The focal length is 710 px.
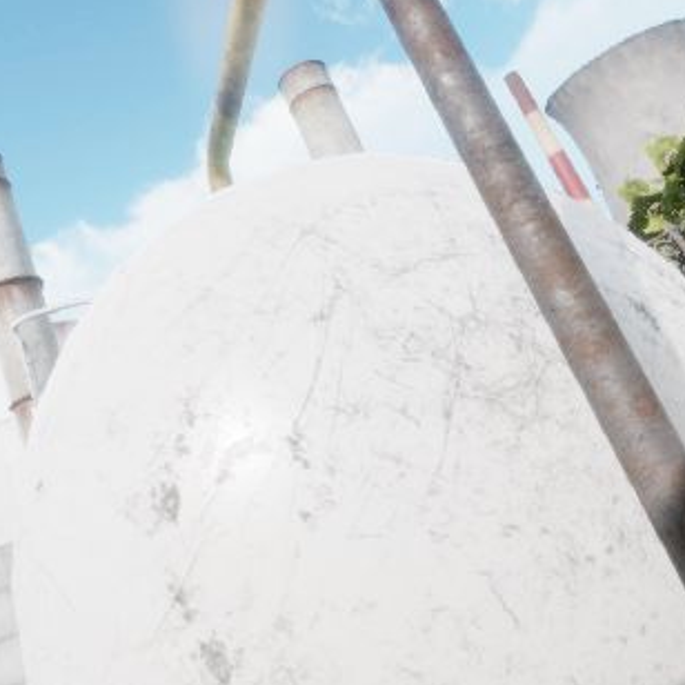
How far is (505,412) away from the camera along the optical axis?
208 cm

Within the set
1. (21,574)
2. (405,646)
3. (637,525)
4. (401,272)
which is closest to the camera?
(405,646)

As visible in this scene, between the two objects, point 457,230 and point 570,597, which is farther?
point 457,230

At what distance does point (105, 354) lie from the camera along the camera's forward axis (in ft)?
7.99

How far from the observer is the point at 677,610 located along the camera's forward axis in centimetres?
208

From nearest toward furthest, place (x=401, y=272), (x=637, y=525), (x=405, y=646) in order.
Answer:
1. (x=405, y=646)
2. (x=637, y=525)
3. (x=401, y=272)

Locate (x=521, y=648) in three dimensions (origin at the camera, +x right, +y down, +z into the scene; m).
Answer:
(0.43, 0.75, 1.95)

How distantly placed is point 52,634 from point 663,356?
2106 millimetres

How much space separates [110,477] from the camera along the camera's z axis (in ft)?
7.20

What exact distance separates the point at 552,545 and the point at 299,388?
77 centimetres

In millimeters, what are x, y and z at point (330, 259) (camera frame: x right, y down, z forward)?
(-50, -279, 2330)

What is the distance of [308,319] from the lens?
7.21 feet

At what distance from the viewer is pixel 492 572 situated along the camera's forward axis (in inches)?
77.2

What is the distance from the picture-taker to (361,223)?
245cm

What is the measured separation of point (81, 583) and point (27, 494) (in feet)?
1.51

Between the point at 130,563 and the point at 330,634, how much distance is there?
2.03 feet

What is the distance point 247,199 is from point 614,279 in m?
1.33

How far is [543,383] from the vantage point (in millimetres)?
2142

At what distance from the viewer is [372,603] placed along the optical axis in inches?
76.0

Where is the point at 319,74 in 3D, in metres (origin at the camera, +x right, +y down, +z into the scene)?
(-2.66, -28.78, 74.11)

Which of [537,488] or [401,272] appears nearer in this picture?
[537,488]

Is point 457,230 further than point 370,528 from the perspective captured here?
Yes

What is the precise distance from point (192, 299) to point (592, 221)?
1529mm
